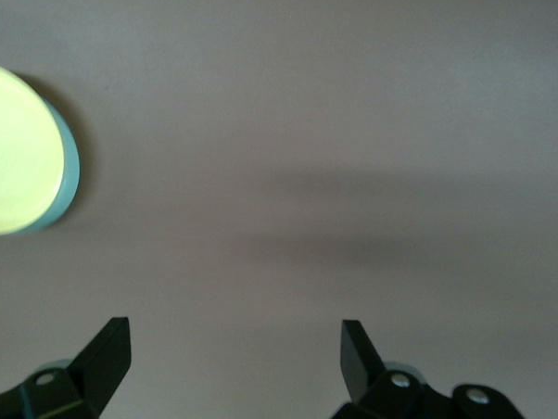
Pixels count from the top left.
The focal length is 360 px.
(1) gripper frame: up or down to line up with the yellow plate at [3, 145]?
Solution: up
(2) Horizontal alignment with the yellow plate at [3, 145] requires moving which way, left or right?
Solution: left
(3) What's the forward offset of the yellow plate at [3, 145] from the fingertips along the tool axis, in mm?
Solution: 251 millimetres
